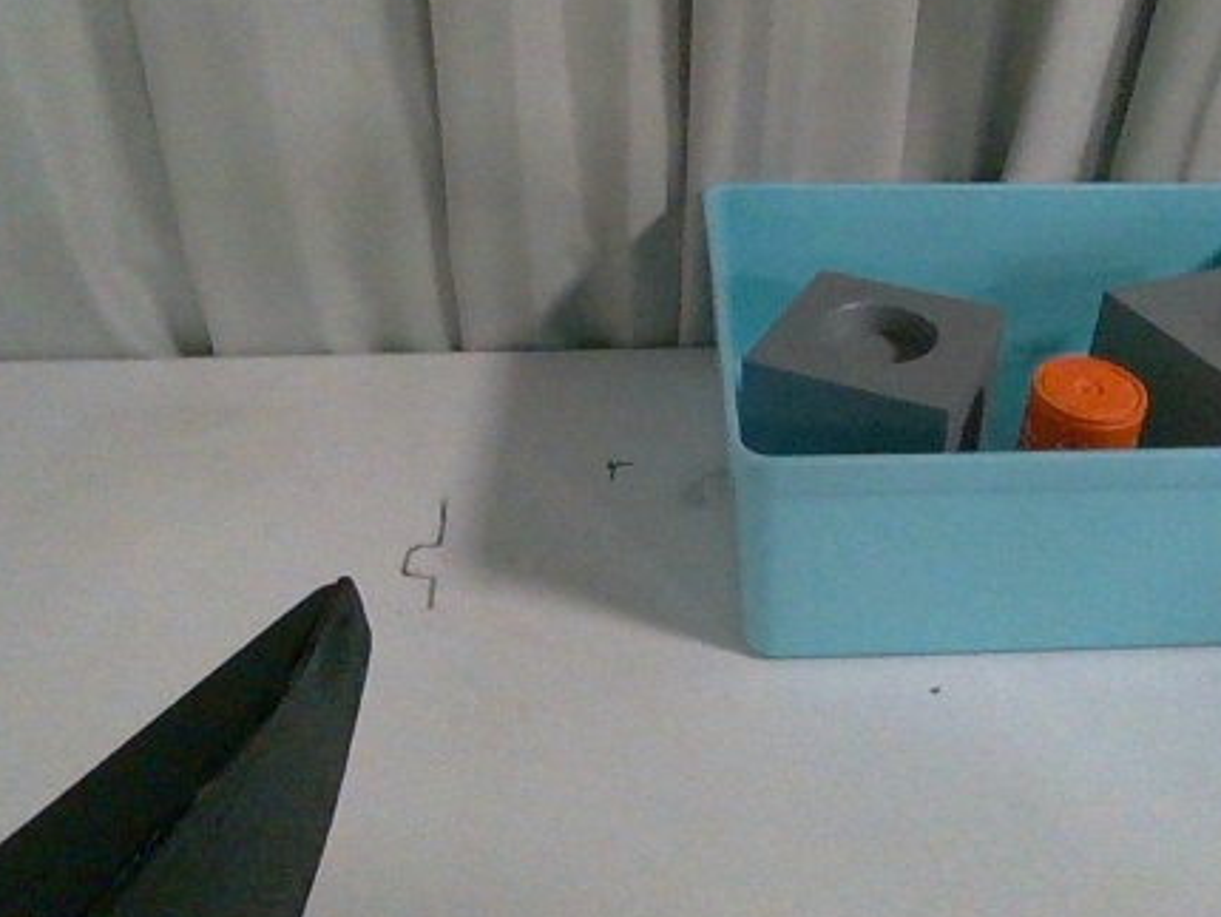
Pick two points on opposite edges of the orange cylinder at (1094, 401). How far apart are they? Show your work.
Physical size ≈ 4.6 cm
Edge pixels: (1029, 401), (1148, 401)
Apparent size = 1148 - 1029 = 119 px
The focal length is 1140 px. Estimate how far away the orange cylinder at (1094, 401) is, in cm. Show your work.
Depth = focal length * physical size / apparent size = 1140 * 4.6 / 119 = 44.1 cm
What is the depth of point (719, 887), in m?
0.355
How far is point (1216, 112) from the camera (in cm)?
57.3
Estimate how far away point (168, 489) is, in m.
0.523
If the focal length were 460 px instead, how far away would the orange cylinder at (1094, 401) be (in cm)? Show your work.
Depth = focal length * physical size / apparent size = 460 * 4.6 / 119 = 17.8 cm
